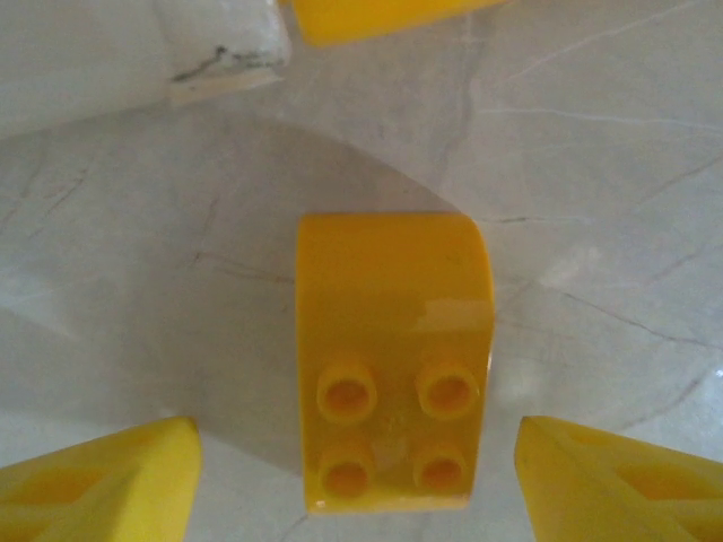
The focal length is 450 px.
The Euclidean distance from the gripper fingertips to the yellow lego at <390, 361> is 1.2 in.
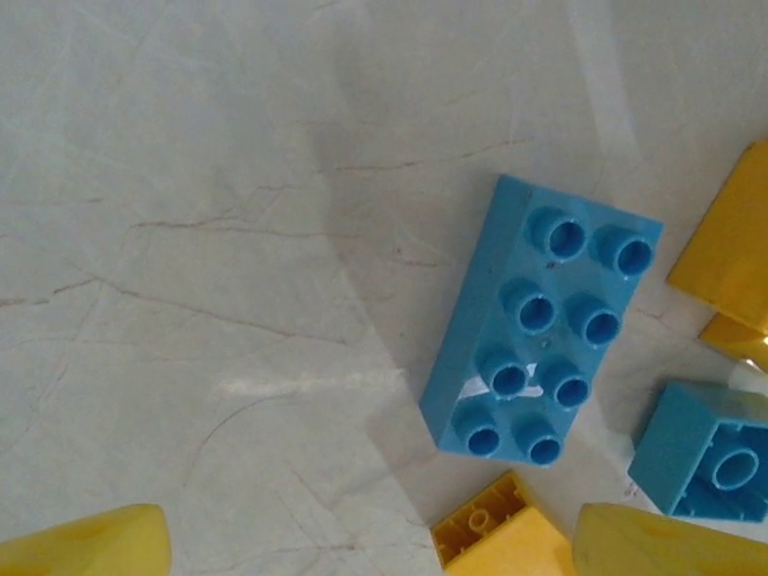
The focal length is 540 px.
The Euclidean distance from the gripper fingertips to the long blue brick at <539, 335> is 2.2 in.
